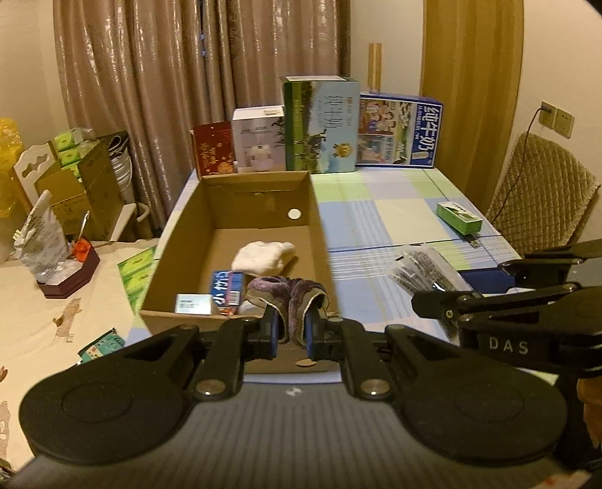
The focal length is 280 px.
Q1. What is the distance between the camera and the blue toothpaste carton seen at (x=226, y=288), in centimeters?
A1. Approximately 42.1 cm

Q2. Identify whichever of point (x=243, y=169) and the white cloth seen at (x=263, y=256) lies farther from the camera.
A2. Point (x=243, y=169)

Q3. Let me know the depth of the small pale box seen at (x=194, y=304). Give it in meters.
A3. Approximately 0.277 m

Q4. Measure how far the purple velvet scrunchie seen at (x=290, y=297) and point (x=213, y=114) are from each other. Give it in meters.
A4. Approximately 1.584 m

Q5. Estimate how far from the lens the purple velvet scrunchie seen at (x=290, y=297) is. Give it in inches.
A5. Approximately 5.7 in

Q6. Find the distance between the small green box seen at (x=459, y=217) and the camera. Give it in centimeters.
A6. Approximately 54.7 cm

